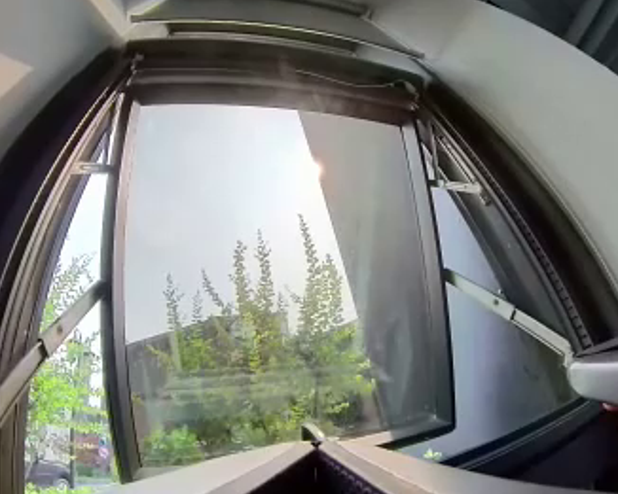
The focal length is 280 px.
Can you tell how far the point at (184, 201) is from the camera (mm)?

548 mm.

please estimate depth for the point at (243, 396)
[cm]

48 cm.

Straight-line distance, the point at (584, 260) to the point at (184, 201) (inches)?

27 in.

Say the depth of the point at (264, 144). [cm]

63 cm.

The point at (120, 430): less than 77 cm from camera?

Yep.

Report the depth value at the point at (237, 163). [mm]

600 mm.

